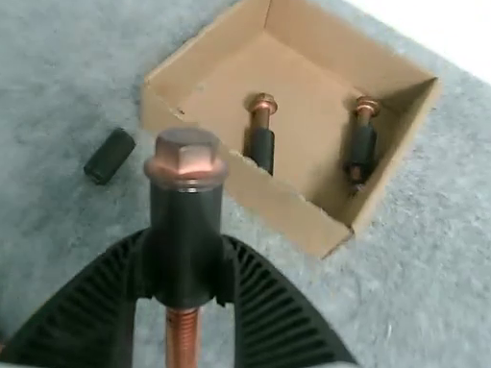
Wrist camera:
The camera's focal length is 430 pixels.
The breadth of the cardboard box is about 0.150 m.
